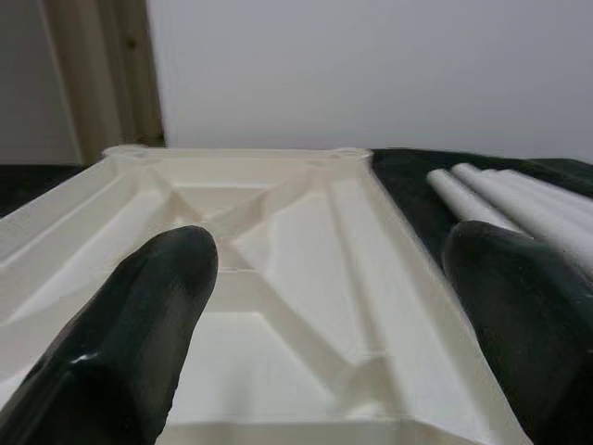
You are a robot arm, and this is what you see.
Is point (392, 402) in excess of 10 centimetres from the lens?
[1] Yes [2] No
1
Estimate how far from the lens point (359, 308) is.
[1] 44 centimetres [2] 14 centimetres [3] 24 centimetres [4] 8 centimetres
3
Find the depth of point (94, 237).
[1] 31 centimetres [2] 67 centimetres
1
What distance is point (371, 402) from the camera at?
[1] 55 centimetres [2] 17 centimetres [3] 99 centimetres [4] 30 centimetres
2
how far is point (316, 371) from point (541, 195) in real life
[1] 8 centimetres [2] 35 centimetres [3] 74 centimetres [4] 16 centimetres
2
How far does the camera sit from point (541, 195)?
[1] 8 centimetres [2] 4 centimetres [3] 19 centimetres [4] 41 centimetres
4
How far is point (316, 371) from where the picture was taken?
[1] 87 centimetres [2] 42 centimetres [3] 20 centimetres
3
